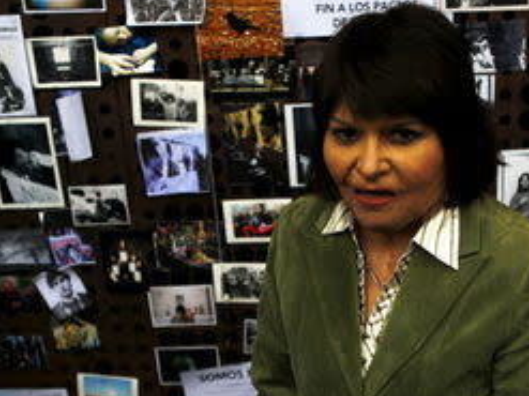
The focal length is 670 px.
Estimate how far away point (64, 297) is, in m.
1.55
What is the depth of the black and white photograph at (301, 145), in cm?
139.0
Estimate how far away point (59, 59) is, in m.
1.36
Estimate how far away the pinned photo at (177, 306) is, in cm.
155.5
